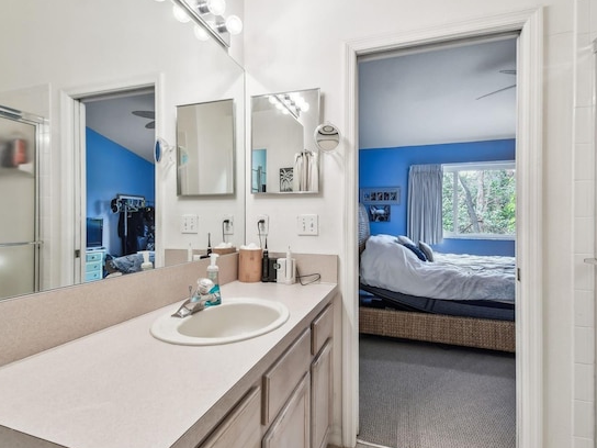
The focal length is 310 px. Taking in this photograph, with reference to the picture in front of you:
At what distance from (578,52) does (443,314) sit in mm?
2142

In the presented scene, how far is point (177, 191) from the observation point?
1420mm

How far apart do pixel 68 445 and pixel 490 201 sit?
18.3 feet

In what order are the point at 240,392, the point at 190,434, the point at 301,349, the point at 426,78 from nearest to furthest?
the point at 190,434 → the point at 240,392 → the point at 301,349 → the point at 426,78

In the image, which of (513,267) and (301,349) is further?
(513,267)

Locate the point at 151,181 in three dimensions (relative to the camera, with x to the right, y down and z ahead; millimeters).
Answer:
(-584, -169, 1243)

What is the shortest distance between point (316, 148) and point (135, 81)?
874 millimetres

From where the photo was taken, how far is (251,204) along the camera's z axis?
5.96 feet

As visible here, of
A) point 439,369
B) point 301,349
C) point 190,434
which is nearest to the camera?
point 190,434

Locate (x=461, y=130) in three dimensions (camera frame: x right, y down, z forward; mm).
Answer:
(2277, -1313, 4281)

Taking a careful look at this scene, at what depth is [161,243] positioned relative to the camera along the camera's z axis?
1.29 metres

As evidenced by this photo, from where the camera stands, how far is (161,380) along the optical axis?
675 millimetres

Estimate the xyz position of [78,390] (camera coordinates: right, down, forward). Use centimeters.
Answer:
(-44, 33, 64)

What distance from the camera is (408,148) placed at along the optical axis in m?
5.16

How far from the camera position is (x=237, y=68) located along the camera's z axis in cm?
177

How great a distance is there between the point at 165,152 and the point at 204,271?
1.90 ft

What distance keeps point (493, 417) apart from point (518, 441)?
1.51 feet

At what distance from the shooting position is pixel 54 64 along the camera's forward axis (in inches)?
33.7

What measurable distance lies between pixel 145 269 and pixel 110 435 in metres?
0.75

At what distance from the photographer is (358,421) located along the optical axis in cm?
174

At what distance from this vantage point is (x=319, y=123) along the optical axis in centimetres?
163

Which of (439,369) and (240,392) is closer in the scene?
(240,392)

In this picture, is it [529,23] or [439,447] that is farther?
[439,447]
